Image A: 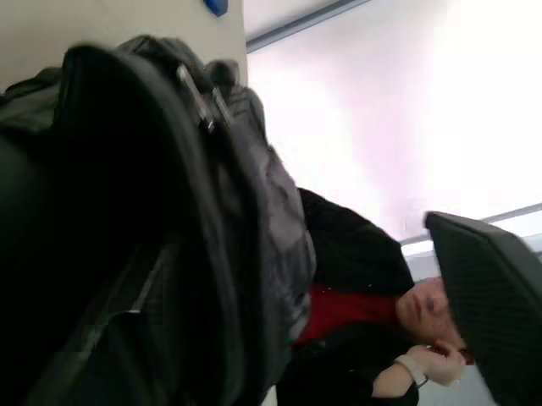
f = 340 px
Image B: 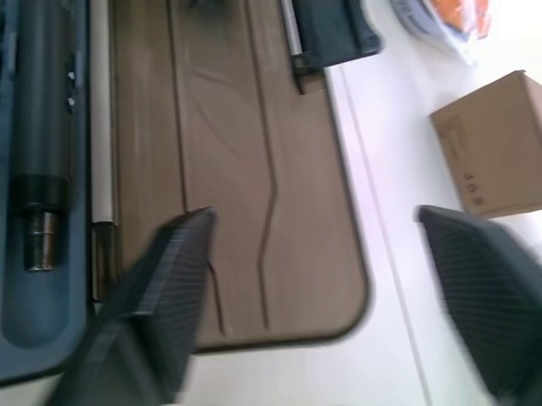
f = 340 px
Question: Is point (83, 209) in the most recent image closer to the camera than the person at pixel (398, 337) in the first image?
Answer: Yes.

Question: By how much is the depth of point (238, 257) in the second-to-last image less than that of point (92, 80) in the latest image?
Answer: 58 millimetres.

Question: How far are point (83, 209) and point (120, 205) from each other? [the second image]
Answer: Around 13 millimetres.

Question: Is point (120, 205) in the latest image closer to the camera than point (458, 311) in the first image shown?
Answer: No.

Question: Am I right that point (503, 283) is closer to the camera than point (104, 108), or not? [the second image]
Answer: Yes.

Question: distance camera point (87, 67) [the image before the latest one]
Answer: Around 73 millimetres.

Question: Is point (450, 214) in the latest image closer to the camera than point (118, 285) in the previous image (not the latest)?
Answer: No.

